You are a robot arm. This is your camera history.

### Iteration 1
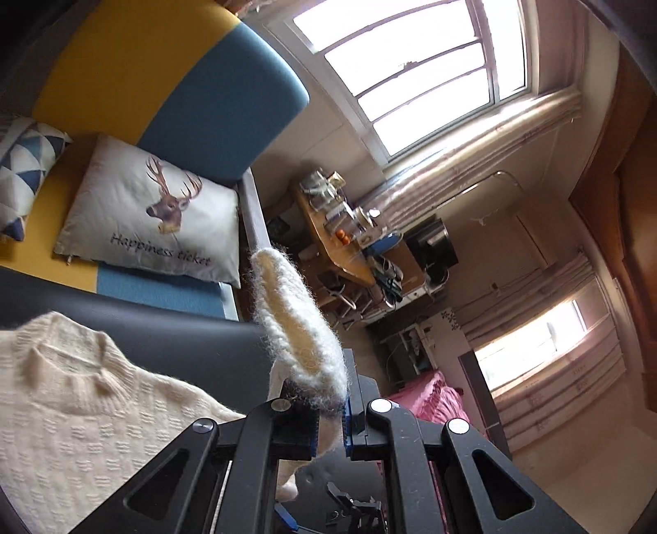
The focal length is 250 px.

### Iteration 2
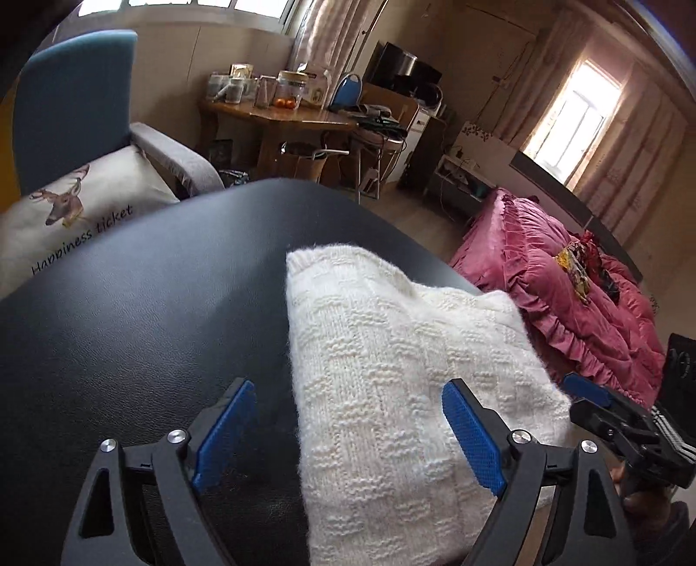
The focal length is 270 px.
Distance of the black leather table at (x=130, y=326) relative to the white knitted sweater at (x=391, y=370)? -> 219 millimeters.
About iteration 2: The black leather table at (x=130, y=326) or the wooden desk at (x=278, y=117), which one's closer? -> The black leather table.
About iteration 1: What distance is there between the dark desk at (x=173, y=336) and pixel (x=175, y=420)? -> 122 millimeters.
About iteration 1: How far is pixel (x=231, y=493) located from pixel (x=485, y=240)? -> 3004 millimeters.
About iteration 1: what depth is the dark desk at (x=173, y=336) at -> 307 millimeters.
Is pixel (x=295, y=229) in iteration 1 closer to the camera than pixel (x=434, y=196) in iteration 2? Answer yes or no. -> Yes.
